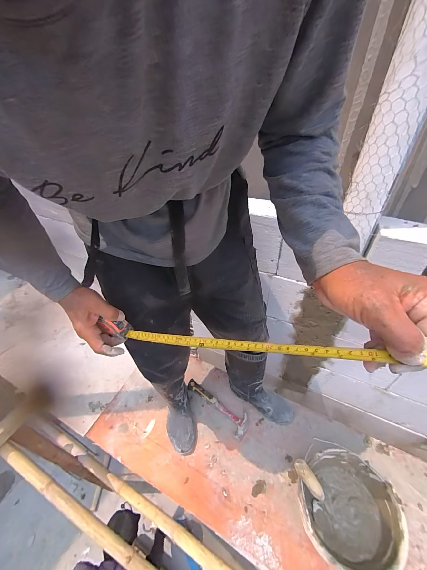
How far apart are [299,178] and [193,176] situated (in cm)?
12.1

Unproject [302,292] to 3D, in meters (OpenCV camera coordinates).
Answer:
(0.291, 0.024, 0.780)

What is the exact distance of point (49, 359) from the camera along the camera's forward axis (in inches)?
45.25

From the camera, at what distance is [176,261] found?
44.6 cm

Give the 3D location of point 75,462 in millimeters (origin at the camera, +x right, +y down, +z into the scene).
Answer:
(-951, 1227, 1661)

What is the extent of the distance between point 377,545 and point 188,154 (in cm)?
98.8

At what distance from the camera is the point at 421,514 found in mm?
719

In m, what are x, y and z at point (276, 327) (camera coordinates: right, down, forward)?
(0.244, 0.166, 0.934)

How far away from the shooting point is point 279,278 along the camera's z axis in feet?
2.60

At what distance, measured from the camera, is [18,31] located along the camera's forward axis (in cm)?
12.7

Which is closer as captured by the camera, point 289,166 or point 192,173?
point 192,173

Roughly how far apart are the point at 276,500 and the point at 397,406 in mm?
583

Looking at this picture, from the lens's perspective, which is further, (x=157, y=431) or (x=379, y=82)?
(x=157, y=431)

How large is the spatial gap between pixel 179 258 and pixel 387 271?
0.32 m

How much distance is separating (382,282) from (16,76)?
287 millimetres

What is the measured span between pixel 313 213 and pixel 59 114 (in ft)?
0.76

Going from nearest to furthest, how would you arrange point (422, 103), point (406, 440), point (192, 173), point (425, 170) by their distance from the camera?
point (192, 173) < point (422, 103) < point (425, 170) < point (406, 440)

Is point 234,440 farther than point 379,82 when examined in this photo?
Yes

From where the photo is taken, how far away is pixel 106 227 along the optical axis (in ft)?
1.35

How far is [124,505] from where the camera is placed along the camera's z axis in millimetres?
1690

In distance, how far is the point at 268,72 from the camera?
0.20 metres

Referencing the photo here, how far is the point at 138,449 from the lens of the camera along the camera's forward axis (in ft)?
2.88

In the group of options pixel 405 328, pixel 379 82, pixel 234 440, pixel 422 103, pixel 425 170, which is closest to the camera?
pixel 405 328
